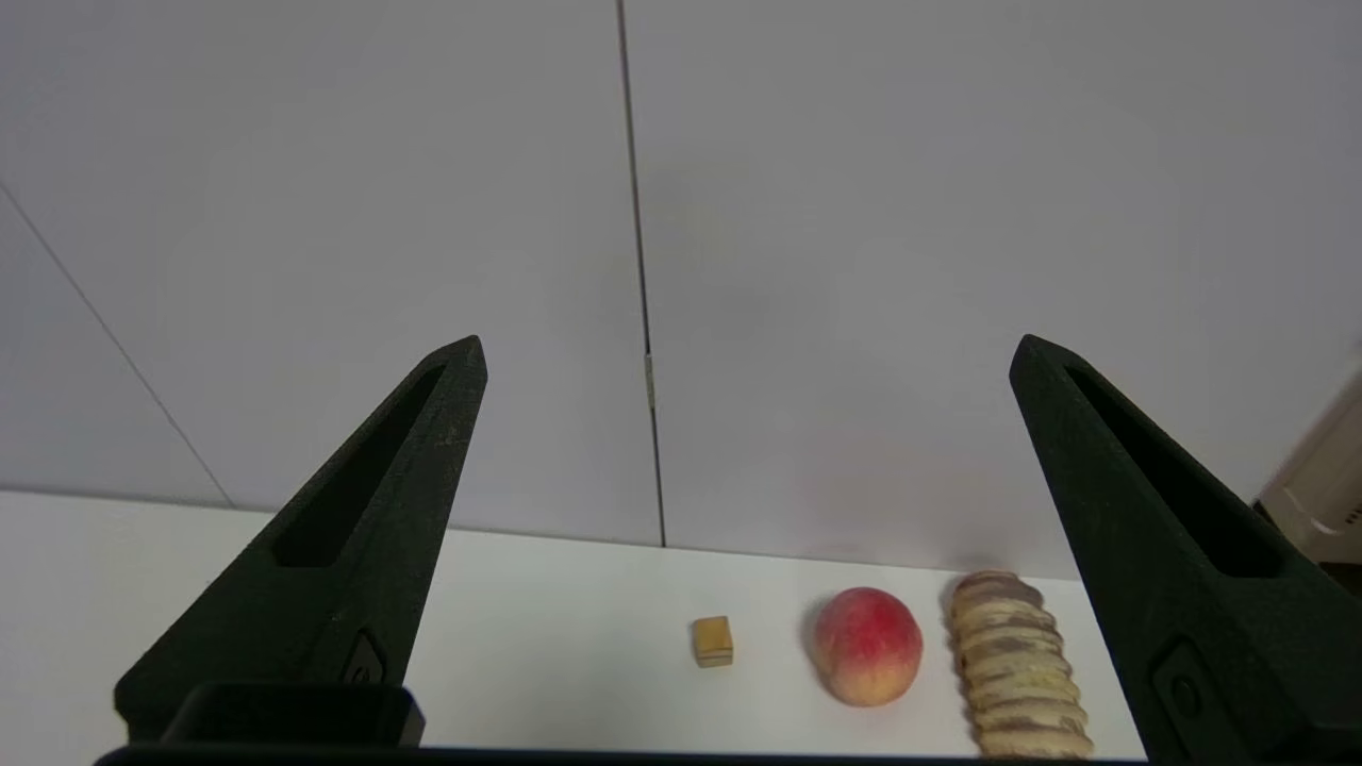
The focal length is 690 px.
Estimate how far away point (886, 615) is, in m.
0.461
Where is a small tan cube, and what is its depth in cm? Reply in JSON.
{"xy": [711, 639], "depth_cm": 50.0}
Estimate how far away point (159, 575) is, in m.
0.590
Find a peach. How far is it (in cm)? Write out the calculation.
Location: (867, 634)
Edge pixels: (867, 587), (867, 705)
Span in the image = 705 − 587 = 118 px
Physical span ≈ 7.6 cm
Distance = focal length × physical span ÷ span in the image = 690 × 7.6 ÷ 118 = 44.4 cm
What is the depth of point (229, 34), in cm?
34.7
